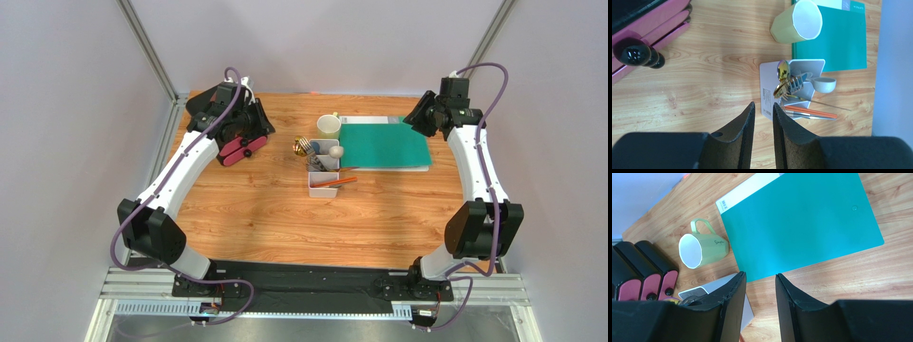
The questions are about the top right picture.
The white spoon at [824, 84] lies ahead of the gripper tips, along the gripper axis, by 114 mm.
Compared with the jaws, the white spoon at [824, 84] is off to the right.
